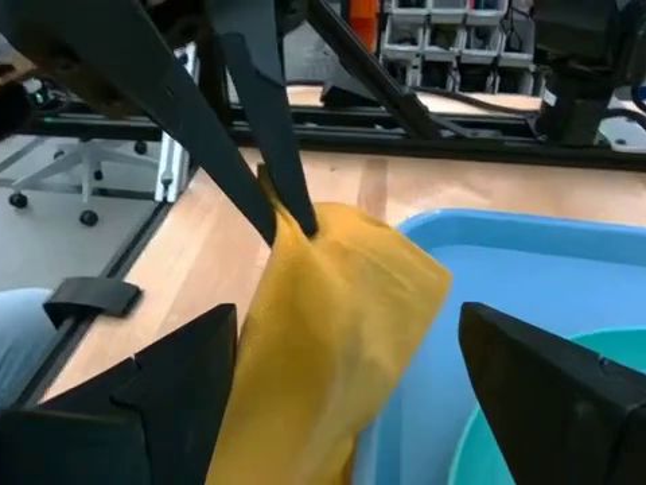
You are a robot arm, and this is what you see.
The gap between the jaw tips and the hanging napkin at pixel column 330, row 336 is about 1.0 cm.
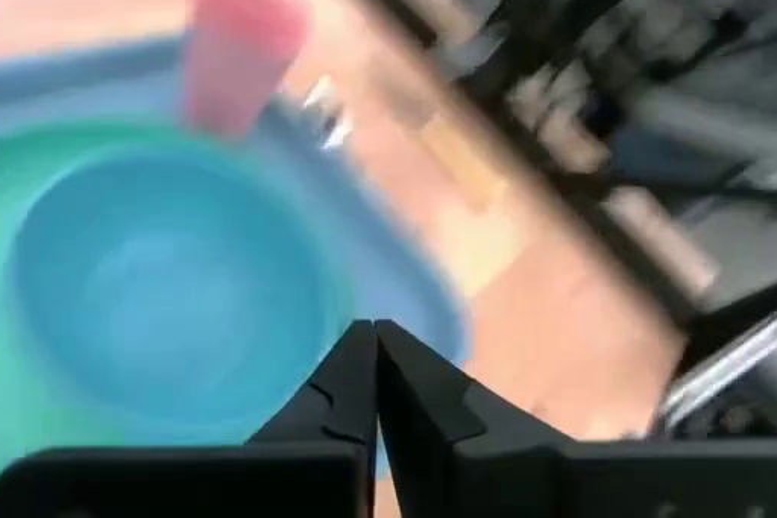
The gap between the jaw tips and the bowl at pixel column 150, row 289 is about 19.2 cm.
